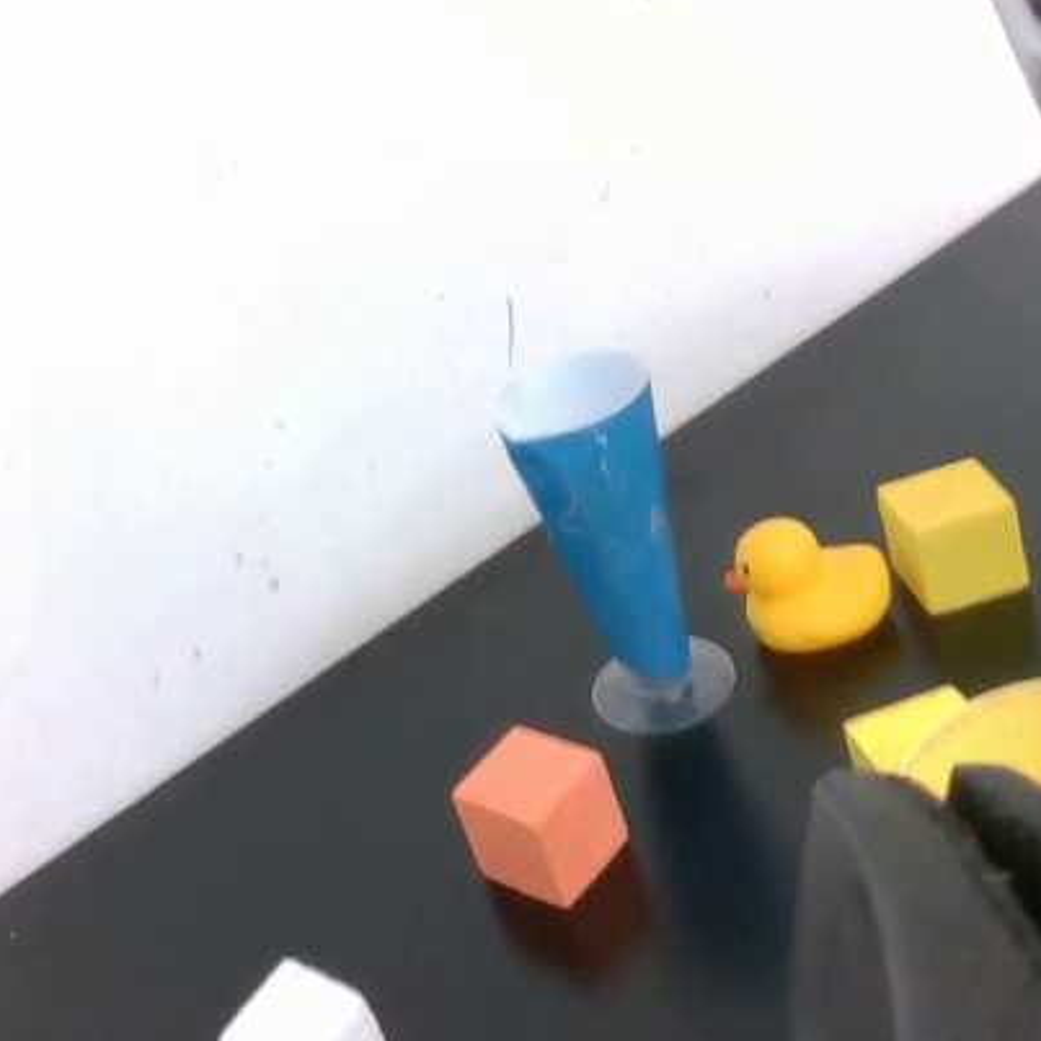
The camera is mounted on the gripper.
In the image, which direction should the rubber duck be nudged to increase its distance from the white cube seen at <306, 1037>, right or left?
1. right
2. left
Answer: 1
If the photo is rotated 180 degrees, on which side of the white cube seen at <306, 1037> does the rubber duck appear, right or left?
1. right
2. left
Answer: 2
